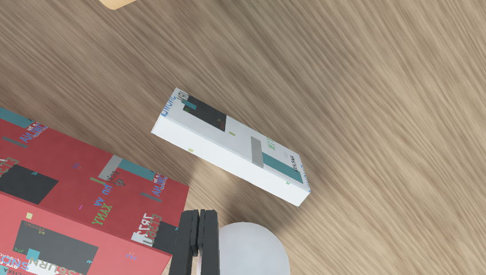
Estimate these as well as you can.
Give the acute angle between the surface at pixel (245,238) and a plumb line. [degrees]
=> 6 degrees
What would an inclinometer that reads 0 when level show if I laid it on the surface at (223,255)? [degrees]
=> 64 degrees
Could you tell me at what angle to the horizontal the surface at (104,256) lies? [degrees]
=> 0 degrees
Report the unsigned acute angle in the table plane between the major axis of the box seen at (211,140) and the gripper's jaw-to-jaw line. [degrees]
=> 32 degrees
